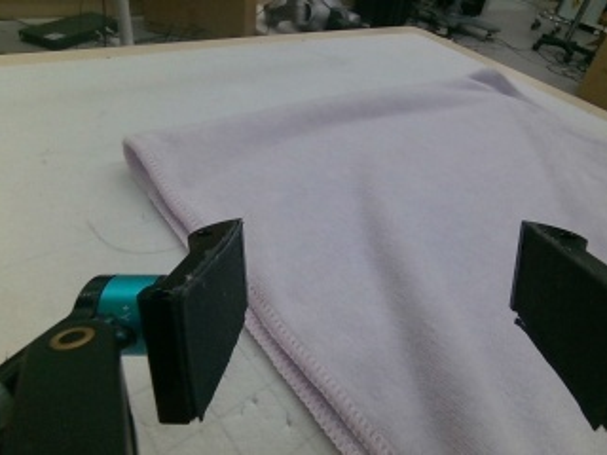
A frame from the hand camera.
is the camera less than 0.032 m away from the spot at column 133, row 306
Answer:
no
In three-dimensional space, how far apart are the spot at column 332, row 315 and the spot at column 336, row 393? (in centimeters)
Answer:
3.5 cm
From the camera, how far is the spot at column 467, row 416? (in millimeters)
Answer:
149 mm
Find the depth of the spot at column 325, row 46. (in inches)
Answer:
17.6 in
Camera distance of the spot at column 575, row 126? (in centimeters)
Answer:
38.2 cm
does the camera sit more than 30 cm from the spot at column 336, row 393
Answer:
no
